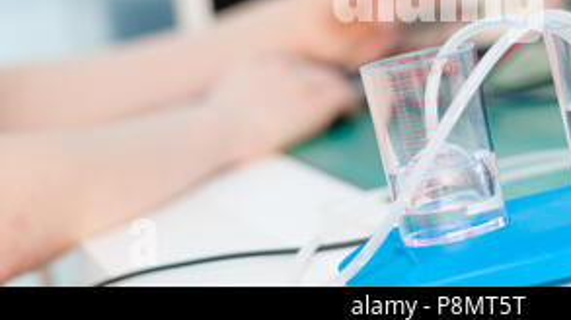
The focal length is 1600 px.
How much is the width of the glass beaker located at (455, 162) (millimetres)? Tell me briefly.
The real-world width of the glass beaker located at (455, 162) is close to 38 mm.

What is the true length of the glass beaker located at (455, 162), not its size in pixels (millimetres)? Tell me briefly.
The maximum extent of the glass beaker located at (455, 162) is roughly 66 mm.

